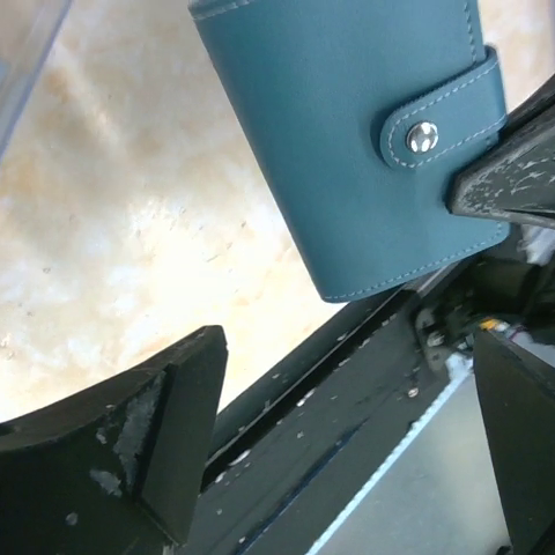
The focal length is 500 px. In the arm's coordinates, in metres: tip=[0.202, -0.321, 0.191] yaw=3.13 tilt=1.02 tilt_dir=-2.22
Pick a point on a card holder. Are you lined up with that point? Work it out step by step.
Card holder: at (360, 78)
Where the gripper would land, going straight down: (122, 286)
Offset right in the image ≈ 0.000 m
Offset up in the image ≈ 0.076 m
Image right, in the arm's axes = (cos(yaw), sin(yaw)) = (cos(3.13), sin(3.13)) = (-1.000, 0.012)
Image up, in the arm's axes = (-sin(yaw), cos(yaw)) = (-0.012, -1.000)
Move = offset right × image right + offset up × image up = 0.000 × (-1.000, 0.012) + 0.076 × (-0.012, -1.000) = (-0.001, -0.076) m
Target = tip + move = (0.202, -0.321) + (-0.001, -0.076) = (0.201, -0.397) m
Length of the move = √((-0.001)² + (-0.076)²) = 0.076 m
Lined up (within 0.02 m)? 0.076 ≥ 0.02, so no
